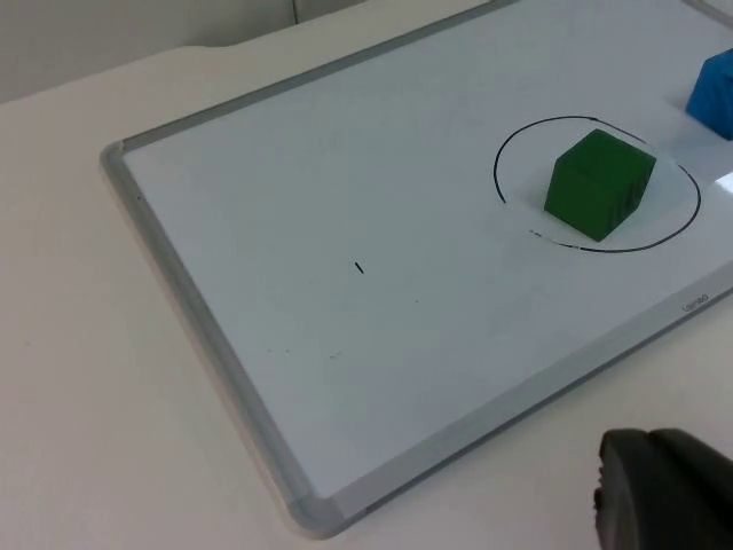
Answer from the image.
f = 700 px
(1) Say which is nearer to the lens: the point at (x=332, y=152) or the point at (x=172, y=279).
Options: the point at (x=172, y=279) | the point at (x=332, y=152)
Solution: the point at (x=172, y=279)
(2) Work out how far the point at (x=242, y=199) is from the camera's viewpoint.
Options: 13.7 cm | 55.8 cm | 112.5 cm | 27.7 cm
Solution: 55.8 cm
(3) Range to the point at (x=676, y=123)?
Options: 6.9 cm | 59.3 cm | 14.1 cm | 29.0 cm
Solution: 59.3 cm
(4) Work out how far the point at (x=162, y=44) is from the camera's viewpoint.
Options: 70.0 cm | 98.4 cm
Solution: 70.0 cm
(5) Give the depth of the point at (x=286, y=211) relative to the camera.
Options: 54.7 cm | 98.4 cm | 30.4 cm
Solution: 54.7 cm
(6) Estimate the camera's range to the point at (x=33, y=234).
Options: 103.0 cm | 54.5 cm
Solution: 54.5 cm
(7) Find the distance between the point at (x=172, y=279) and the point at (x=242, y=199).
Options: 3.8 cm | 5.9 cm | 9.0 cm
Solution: 9.0 cm
